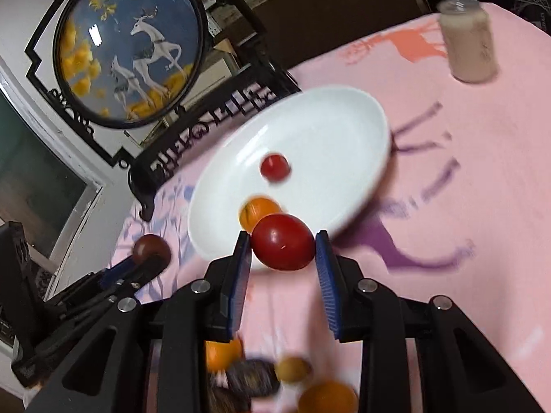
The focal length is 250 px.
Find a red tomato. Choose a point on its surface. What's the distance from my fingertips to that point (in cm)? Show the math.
Where the fingertips would meet: pixel (287, 244), depth ≈ 12.9 cm
Red tomato: pixel (282, 242), depth ≈ 11.7 cm
Forward = object depth - fingertip depth = 11.7 - 12.9 = -1.2 cm
Right of the fingertips ≈ -0.2 cm
Down from the fingertips ≈ -0.4 cm
Total distance = √(forward² + right² + down²) = √((-1.2)² + (-0.2)² + (-0.4)²) = 1.3 cm
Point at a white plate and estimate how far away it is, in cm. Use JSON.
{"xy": [330, 133], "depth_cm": 29.7}
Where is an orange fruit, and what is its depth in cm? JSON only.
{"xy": [221, 354], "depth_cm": 15.8}
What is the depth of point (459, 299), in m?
0.120
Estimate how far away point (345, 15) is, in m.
0.852
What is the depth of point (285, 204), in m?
0.265
